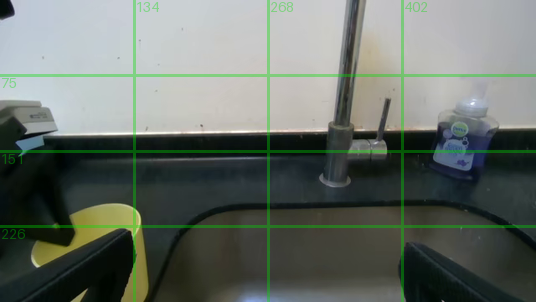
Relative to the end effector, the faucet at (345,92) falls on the right.
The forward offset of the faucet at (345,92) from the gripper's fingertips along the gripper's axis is 30.7 cm.
